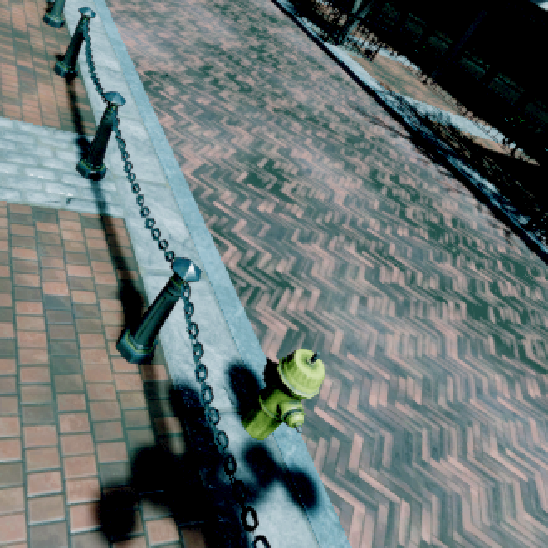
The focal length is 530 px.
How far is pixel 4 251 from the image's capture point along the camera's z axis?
3.69 meters

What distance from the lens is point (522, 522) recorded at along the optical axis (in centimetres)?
497

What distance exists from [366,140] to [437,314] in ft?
15.7

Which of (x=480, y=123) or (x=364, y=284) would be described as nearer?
(x=364, y=284)

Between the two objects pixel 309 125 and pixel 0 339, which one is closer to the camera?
pixel 0 339

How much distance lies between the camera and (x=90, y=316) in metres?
3.74

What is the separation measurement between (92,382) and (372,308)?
3492 millimetres

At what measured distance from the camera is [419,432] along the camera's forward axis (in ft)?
16.6

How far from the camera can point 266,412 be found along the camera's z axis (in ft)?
12.0

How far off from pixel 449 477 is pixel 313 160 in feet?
16.1

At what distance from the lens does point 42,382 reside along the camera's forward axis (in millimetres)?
3211

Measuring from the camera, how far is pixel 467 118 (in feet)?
54.1

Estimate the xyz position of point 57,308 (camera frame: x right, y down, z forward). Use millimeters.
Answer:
(-1523, 235, 3631)

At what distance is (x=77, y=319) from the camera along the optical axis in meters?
3.66

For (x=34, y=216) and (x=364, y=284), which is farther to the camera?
(x=364, y=284)

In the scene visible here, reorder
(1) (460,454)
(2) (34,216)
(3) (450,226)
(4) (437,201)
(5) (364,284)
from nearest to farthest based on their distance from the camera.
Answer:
1. (2) (34,216)
2. (1) (460,454)
3. (5) (364,284)
4. (3) (450,226)
5. (4) (437,201)

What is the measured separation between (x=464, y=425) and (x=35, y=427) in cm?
393

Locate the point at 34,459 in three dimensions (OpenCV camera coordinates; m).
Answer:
(-1.30, 0.98, 2.90)

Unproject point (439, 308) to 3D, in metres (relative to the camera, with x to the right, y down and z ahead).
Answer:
(1.92, 0.34, 6.91)

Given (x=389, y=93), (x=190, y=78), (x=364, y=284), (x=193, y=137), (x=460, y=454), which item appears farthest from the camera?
(x=389, y=93)

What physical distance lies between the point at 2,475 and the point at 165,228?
2593 mm

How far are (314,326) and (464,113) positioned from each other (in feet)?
44.5

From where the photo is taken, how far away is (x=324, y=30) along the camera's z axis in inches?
648
